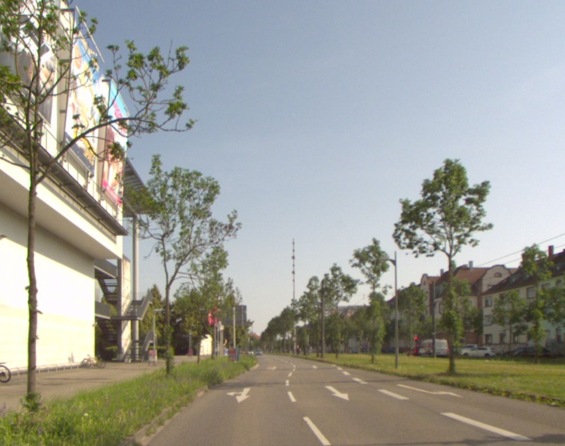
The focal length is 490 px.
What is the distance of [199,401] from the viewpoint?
14.3m

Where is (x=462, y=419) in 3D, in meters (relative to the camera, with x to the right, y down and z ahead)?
(3.89, 4.19, 10.22)

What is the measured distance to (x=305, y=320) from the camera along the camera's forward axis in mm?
73754

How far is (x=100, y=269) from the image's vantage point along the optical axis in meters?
41.1

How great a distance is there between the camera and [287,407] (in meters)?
12.5

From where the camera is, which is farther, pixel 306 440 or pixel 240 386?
pixel 240 386

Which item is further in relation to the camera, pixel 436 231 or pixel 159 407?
pixel 436 231

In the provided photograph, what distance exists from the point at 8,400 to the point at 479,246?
61.5ft

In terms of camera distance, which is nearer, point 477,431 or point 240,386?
point 477,431

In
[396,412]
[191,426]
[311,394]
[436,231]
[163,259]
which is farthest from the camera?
[436,231]

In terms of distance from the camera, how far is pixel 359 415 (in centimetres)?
1099

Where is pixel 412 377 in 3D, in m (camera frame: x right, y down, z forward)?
(5.66, 6.70, 20.92)

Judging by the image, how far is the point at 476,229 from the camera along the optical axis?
20.6 metres

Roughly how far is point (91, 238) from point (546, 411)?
27.2 metres

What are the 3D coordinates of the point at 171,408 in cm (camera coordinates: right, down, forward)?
(-273, 447, 1125)

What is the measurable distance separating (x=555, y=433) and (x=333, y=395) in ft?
26.3

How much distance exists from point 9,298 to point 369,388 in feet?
59.0

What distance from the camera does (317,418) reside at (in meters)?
10.4

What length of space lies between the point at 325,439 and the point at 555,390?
9297mm

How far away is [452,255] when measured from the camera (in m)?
21.1

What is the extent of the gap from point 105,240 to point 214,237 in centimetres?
1758

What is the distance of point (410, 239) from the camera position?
20124mm

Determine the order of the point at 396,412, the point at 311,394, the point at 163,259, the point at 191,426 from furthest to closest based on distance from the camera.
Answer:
the point at 163,259
the point at 311,394
the point at 396,412
the point at 191,426
